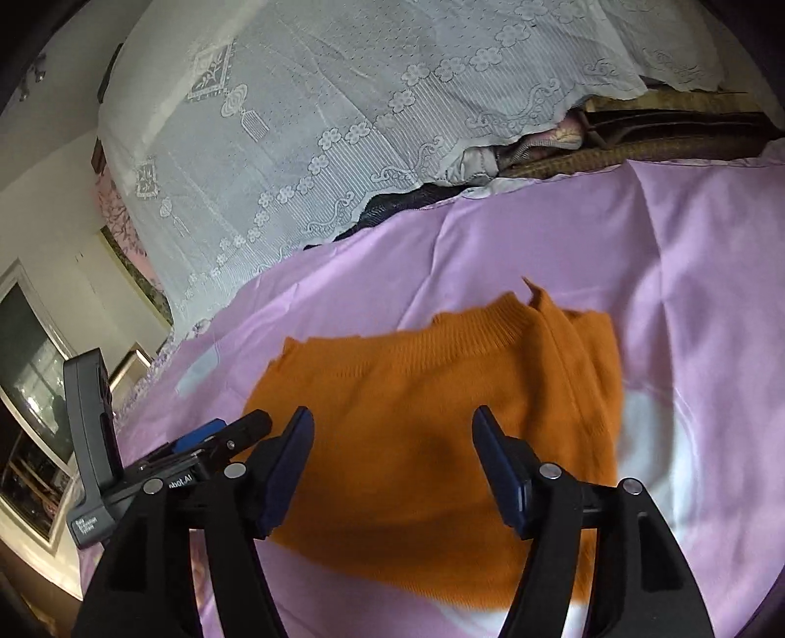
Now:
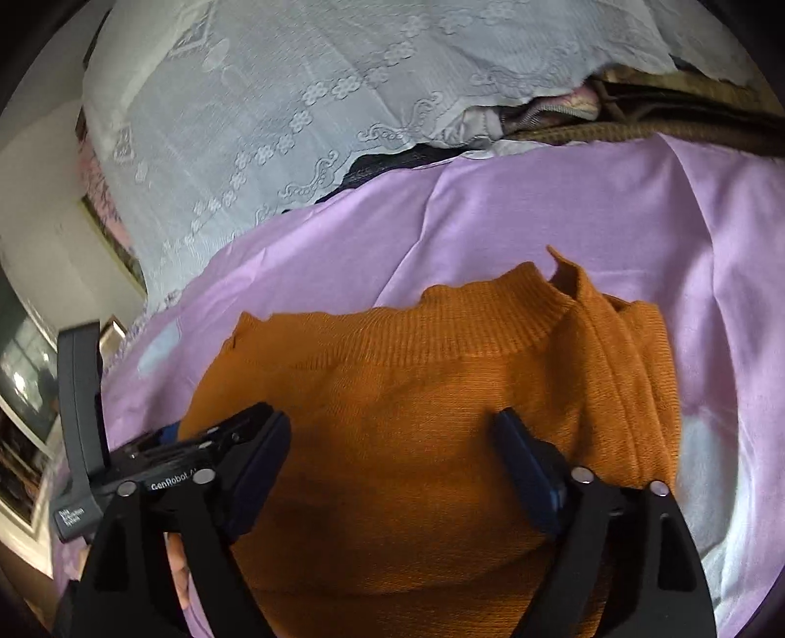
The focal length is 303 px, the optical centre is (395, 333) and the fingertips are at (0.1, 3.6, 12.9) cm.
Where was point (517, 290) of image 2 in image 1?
[501, 309]
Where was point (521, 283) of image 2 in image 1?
[503, 306]
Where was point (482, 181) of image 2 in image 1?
[480, 220]
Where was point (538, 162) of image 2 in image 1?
[526, 199]
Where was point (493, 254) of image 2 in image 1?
[488, 282]
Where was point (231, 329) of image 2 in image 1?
[275, 351]
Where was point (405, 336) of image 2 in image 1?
[423, 347]
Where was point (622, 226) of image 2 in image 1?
[591, 250]
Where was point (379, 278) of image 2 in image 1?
[400, 306]
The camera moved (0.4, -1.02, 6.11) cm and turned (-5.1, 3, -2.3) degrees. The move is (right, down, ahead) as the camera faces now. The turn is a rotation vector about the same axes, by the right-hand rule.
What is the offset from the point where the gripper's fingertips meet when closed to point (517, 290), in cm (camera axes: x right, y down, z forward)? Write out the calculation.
Match in image 1: (501, 309)
Lens distortion: small
Without the rotation = (501, 309) rotated by (5.1, -3, 2.3) degrees = (486, 286)
Parallax in x = 486 - 517 = -31 px
Pixels from centre = 486 - 395 = 91 px
Depth = (focal length * move right - pixels from centre * move ahead) / parallax = (303 * 0.4 - 91 * 6.11) / (-31) = (121.2 - 556.01) / (-31) = -434.81 / (-31) = 14.0 cm
Right of the camera: about 6.1 cm
Down from the camera: about -2.1 cm
Offset = (right, down, depth) - fingertips = (6.1, -2.1, 14.0) - (0.1, 3.6, 12.9) = (6.0, -5.7, 1.1) cm
Would closing now pinch that exact spot? no
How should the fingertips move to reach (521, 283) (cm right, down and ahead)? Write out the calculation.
Match in image 1: (503, 306)
Lens distortion: small
Without the rotation = (503, 306) rotated by (5.1, -3, 2.3) degrees = (488, 283)
Parallax in x = 488 - 521 = -33 px
Pixels from centre = 488 - 395 = 93 px
Depth = (focal length * move right - pixels from centre * move ahead) / parallax = (303 * 0.4 - 93 * 6.11) / (-33) = (121.2 - 568.23) / (-33) = -447.03 / (-33) = 13.5 cm
Right of the camera: about 6.1 cm
Down from the camera: about -2.4 cm
Offset = (right, down, depth) - fingertips = (6.1, -2.4, 13.5) - (0.1, 3.6, 12.9) = (6.0, -6.0, 0.6) cm
Would closing now pinch that exact spot? no
